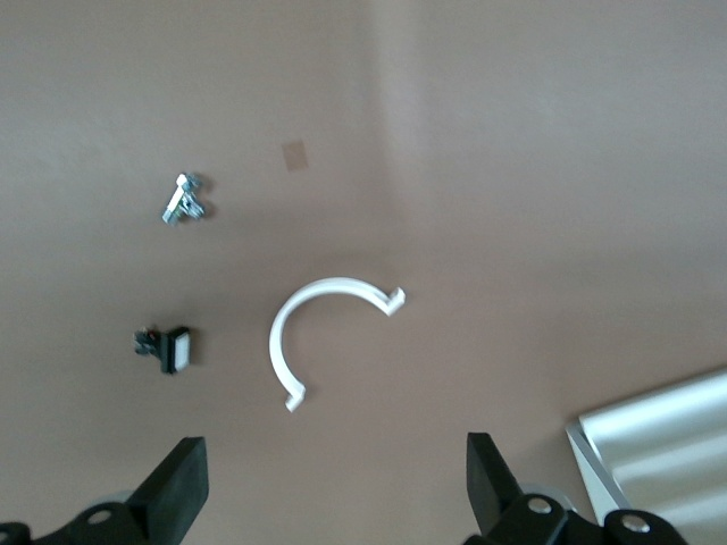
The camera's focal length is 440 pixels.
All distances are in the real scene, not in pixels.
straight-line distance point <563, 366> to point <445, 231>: 223 mm
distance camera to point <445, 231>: 491 mm
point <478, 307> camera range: 514 mm
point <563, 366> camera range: 531 mm
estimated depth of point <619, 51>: 441 mm
